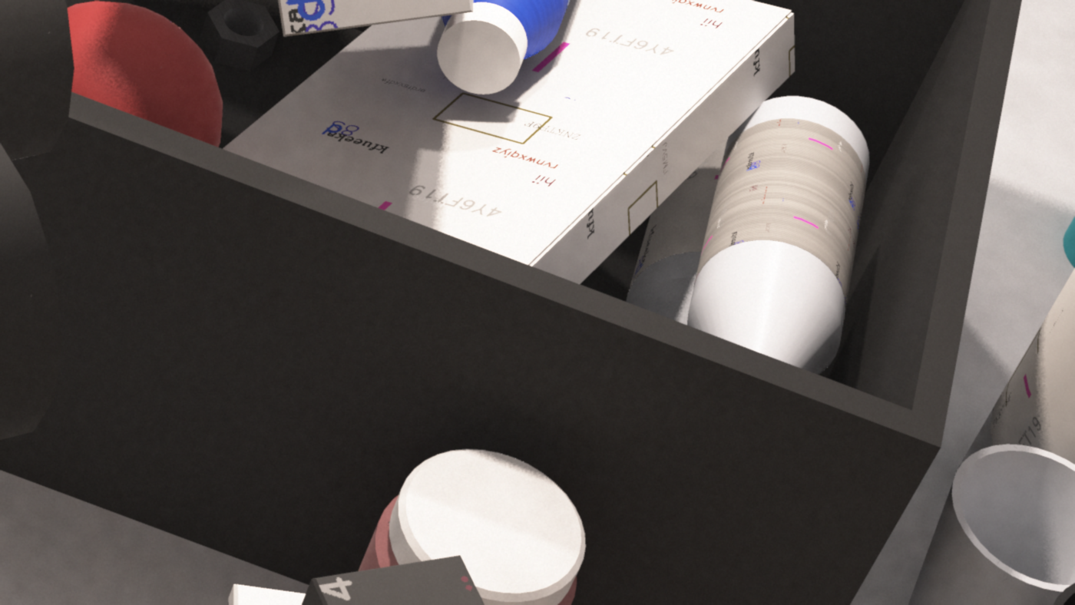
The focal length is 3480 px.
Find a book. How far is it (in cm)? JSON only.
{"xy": [539, 134], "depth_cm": 123.7}
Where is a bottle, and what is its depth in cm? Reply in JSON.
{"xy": [783, 233], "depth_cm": 122.2}
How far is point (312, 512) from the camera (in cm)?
119.8
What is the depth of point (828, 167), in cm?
126.2
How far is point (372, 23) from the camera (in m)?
1.129
